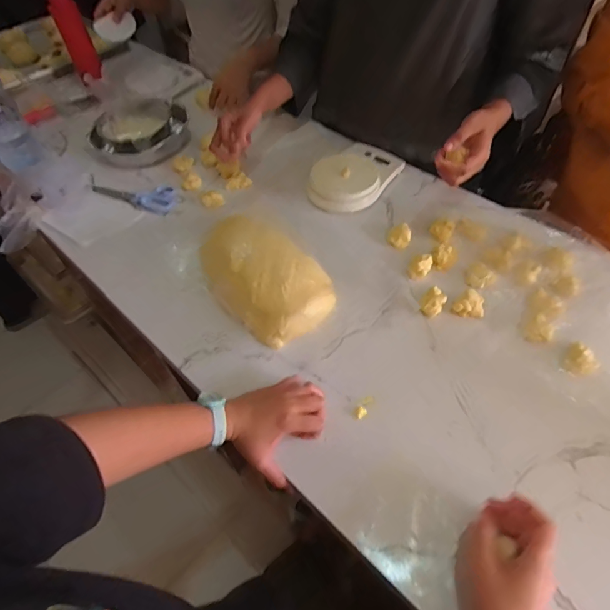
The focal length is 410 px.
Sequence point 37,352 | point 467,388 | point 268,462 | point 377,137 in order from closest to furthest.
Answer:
1. point 268,462
2. point 467,388
3. point 377,137
4. point 37,352

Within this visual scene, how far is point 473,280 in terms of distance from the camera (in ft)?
2.03

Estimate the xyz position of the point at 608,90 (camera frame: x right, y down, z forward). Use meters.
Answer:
(0.490, -0.347, 0.659)

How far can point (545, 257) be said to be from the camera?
2.074 ft

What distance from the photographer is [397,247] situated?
677 mm

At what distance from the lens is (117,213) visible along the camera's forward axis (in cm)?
77.2

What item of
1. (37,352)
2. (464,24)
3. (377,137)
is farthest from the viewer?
(37,352)

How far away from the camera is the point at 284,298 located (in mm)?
570

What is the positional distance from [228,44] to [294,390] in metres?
0.92

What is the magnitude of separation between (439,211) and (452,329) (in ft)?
0.87

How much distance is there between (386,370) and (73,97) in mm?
1052

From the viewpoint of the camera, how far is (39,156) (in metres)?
0.87

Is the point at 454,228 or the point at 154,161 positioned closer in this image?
the point at 454,228

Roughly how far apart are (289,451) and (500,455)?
253mm

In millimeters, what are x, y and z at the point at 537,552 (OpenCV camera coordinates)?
(212, 226, 373)

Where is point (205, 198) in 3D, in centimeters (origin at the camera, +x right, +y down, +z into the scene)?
(-19.0, -20.3, 77.9)

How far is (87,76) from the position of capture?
956 mm

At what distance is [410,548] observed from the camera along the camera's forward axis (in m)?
0.44

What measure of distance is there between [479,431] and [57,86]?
1.35m

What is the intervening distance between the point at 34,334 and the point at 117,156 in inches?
46.55

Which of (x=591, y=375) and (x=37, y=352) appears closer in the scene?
(x=591, y=375)

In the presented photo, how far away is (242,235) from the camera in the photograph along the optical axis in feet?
2.05
